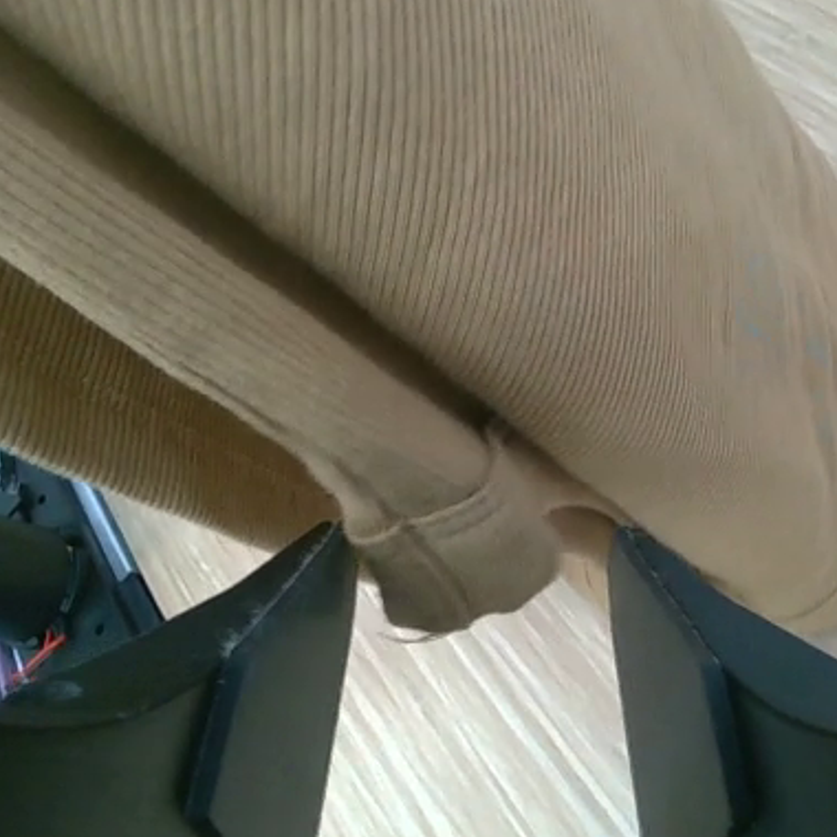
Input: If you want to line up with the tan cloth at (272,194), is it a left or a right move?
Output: Confirmed: left.
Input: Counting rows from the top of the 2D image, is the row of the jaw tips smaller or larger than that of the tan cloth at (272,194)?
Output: The row number is larger for the jaw tips.
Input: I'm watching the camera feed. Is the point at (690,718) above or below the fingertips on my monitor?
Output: The point at (690,718) appears below the fingertips in the camera image.
